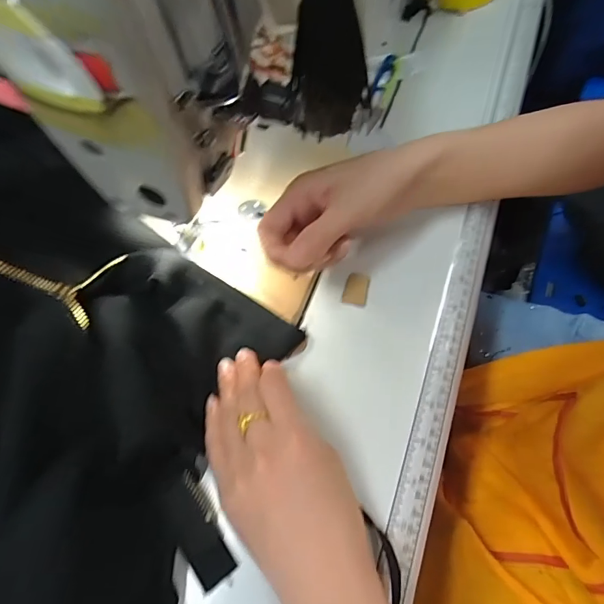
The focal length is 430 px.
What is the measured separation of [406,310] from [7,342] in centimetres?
25.6

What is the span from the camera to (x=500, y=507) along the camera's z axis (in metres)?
0.402

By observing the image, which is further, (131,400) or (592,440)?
(592,440)

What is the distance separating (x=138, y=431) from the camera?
254 millimetres

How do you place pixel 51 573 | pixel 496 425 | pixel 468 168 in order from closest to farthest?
1. pixel 51 573
2. pixel 468 168
3. pixel 496 425

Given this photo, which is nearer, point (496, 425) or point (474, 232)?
point (474, 232)

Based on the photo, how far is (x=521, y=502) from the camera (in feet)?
1.306

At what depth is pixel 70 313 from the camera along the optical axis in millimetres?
299

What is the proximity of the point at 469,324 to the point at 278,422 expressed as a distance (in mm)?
172

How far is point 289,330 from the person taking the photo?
1.001ft

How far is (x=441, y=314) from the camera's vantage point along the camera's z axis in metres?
0.305

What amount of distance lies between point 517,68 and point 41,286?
468mm

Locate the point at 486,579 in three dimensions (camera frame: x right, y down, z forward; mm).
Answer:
(165, 247, 361)

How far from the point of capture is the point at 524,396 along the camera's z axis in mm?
435

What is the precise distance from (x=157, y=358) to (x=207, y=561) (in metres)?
0.125

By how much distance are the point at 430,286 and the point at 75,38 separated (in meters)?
0.250

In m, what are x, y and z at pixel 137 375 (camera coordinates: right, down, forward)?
(-0.102, 0.047, 0.279)

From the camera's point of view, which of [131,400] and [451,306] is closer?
[131,400]

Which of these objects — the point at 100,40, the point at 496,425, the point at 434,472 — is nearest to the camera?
the point at 100,40

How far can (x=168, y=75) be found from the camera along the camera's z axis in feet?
0.648

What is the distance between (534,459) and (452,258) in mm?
212

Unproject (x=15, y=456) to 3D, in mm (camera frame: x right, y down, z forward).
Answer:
(-145, 80, 230)

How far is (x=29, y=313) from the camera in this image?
11.34 inches
